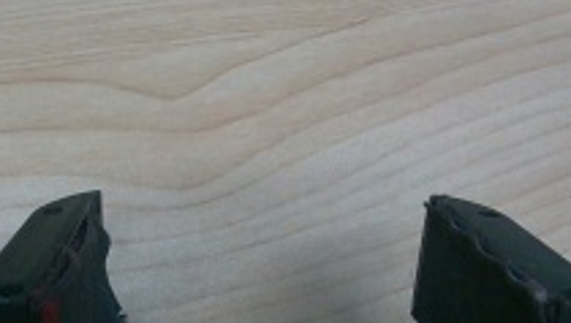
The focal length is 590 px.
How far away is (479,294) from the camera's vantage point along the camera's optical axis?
8.3cm

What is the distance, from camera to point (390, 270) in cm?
12.6

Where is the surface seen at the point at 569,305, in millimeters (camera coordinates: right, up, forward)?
(32, -17, 70)

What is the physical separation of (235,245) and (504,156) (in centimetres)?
7.0

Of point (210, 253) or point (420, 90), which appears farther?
point (420, 90)

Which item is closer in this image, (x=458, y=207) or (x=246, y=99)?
(x=458, y=207)

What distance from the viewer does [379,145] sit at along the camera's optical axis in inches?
5.66

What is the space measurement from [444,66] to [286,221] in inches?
2.54

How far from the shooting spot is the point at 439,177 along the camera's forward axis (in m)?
0.14

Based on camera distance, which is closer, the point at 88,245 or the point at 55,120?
the point at 88,245

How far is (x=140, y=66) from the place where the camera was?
14.3cm

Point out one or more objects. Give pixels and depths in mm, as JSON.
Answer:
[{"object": "table", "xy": [44, 71], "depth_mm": 137}]

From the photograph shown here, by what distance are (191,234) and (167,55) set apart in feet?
0.16

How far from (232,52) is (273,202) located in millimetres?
44

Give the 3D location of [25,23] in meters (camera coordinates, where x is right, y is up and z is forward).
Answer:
(-0.065, 0.035, 0.144)

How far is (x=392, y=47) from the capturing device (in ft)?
0.53

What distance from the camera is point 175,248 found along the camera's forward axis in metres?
0.12

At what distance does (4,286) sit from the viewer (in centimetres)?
6.5
